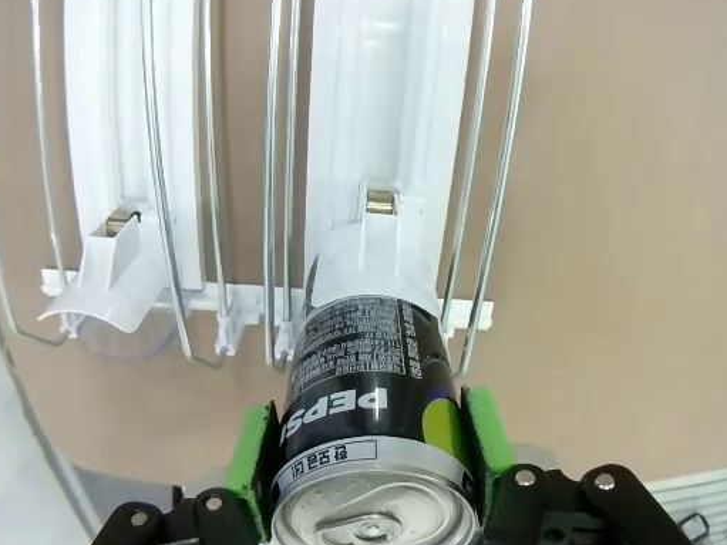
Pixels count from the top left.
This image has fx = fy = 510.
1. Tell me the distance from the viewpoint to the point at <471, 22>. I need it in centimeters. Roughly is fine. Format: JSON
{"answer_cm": 19}
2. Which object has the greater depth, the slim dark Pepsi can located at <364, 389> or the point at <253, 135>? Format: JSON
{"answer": "point at <253, 135>"}
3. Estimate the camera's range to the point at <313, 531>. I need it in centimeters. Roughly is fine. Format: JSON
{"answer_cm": 12}
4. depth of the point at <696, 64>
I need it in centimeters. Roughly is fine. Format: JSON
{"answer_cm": 20}
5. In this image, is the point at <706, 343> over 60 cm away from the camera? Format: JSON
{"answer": false}
